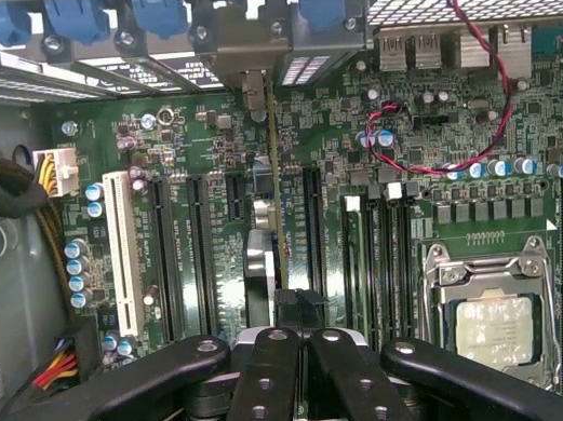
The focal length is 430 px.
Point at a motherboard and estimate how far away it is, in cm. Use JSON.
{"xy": [448, 260], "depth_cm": 23.5}
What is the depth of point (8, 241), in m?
0.189
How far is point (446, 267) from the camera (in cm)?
23.4
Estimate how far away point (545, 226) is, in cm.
23.6
